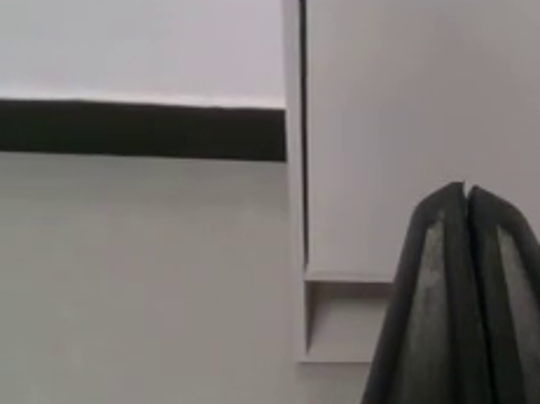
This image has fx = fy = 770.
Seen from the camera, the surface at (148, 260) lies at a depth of 81.0 centimeters.
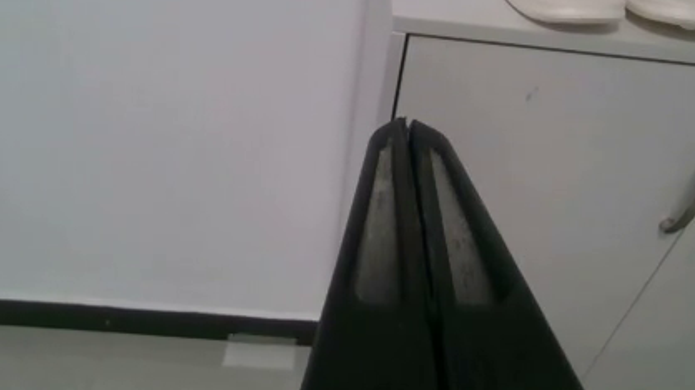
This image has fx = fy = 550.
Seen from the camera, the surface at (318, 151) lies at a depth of 76.5 centimeters.
